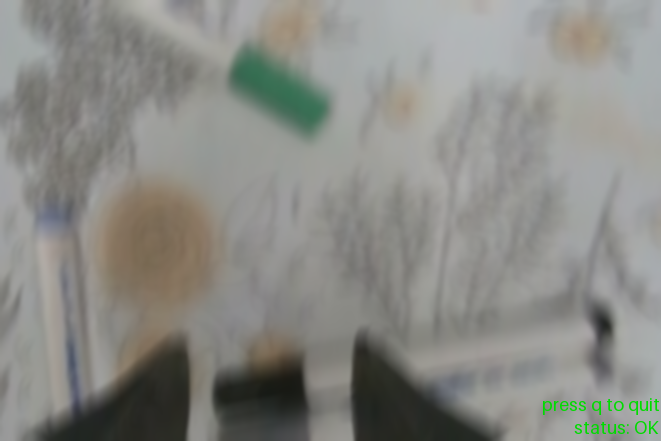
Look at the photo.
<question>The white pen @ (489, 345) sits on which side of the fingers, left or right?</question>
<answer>right</answer>
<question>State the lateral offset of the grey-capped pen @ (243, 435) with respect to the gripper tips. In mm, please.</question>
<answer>9 left</answer>
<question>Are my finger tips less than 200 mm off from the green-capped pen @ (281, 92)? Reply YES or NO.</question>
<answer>YES.</answer>
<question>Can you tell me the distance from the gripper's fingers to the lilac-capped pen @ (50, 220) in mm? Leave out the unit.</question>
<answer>96</answer>
